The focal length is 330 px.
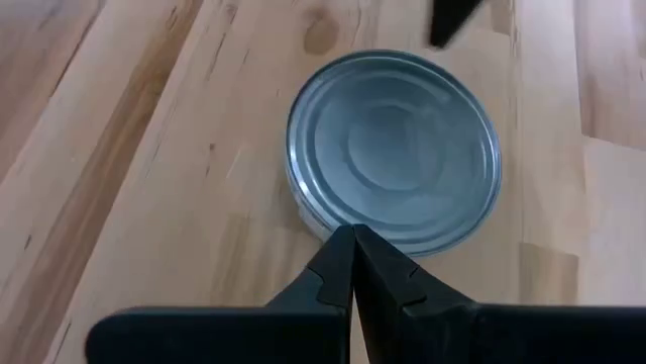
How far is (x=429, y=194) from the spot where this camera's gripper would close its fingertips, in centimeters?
3.9

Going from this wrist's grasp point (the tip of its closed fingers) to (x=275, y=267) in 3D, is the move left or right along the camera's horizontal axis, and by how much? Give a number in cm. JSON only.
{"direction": "left", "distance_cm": 3.1}

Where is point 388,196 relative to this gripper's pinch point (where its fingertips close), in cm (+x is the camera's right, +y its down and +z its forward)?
(1.4, -1.5, 1.7)

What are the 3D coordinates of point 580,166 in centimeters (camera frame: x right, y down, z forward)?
(13.8, -1.0, 17.5)

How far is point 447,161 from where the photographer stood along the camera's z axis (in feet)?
0.429

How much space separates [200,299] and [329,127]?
0.085 m

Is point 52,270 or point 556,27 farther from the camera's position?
point 556,27

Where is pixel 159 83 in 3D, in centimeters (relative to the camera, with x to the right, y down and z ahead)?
(-7.9, -4.8, 15.5)

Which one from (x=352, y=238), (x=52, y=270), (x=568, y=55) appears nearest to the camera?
(x=352, y=238)

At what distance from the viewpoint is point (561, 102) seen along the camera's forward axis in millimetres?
186

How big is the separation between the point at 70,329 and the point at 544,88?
0.841ft

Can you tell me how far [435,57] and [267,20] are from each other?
0.095 meters

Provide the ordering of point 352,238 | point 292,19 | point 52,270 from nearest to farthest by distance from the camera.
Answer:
point 352,238 → point 52,270 → point 292,19

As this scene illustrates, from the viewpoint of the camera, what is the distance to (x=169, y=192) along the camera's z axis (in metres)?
0.140

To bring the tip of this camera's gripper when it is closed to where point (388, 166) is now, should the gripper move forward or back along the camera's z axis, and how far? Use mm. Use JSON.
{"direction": "forward", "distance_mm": 20}

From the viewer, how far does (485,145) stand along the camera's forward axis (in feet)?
0.427

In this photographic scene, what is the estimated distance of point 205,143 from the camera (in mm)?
149

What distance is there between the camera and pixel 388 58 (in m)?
0.132

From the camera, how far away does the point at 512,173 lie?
0.549 ft

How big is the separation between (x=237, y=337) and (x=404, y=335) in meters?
0.033

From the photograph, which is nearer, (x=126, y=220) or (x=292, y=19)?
(x=126, y=220)

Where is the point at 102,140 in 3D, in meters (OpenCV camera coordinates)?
(-0.098, -0.020, 0.143)

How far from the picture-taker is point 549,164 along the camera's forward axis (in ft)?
0.565

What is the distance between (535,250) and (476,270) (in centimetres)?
3.3

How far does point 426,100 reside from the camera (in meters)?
0.133

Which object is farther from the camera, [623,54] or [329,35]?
[623,54]
